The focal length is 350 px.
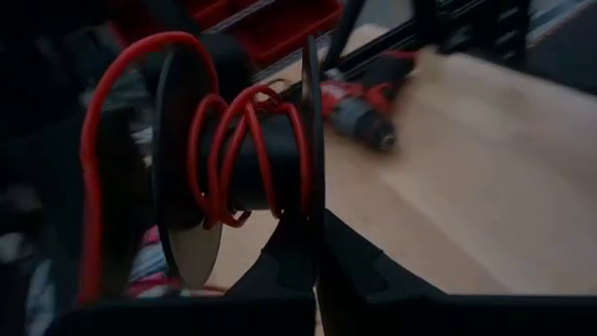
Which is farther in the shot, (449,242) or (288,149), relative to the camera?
(449,242)

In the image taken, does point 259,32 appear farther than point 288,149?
Yes

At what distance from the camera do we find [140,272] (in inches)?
16.21

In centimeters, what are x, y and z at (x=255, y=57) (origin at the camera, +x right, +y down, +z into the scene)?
(-23.2, -58.9, 185.3)

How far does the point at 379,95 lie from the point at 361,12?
141mm

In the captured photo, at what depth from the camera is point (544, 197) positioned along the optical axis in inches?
13.35

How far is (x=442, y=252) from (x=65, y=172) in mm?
316

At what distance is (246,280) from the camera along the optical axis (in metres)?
0.063

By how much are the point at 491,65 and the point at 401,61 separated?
5.03 inches

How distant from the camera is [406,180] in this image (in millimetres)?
409

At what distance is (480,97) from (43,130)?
488 mm

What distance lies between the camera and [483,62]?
520 millimetres

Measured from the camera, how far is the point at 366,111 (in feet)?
1.470

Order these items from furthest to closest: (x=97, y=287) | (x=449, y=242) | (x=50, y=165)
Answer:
(x=449, y=242)
(x=50, y=165)
(x=97, y=287)

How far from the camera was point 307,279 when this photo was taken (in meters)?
0.064

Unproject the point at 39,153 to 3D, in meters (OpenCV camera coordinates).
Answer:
(-0.090, -0.005, 0.117)

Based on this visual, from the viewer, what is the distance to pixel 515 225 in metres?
0.329
